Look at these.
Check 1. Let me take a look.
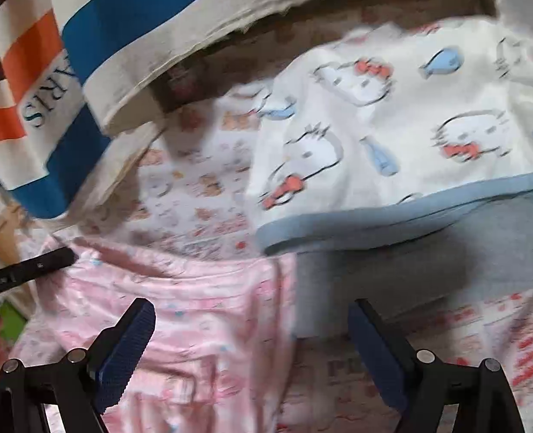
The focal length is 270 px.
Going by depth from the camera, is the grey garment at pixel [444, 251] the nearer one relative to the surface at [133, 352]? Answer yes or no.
no

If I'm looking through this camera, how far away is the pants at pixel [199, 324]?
202 mm

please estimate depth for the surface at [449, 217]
117 mm

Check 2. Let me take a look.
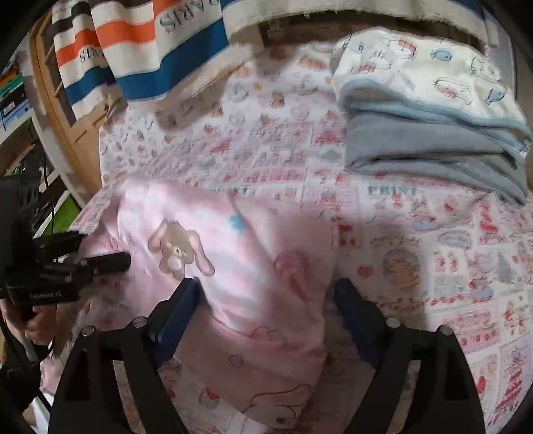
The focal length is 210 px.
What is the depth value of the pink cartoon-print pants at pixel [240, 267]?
100 mm

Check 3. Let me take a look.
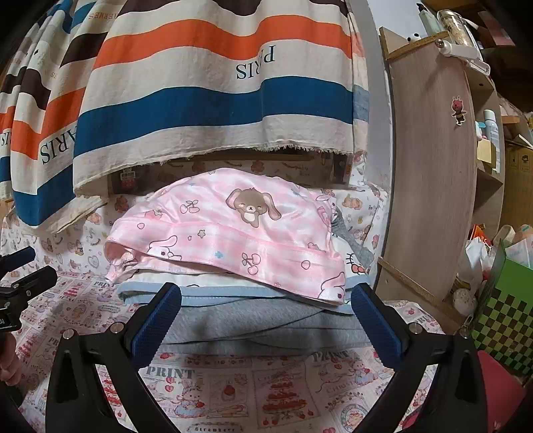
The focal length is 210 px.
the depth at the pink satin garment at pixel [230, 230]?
182 mm

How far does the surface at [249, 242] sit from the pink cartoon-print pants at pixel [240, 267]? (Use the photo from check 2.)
14 mm

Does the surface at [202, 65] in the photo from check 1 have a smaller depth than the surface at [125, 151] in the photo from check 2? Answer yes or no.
yes

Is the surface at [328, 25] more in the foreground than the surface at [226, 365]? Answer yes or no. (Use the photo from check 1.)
no

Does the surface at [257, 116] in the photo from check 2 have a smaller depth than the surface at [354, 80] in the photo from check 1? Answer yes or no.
no

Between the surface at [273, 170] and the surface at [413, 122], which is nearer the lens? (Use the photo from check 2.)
the surface at [413, 122]

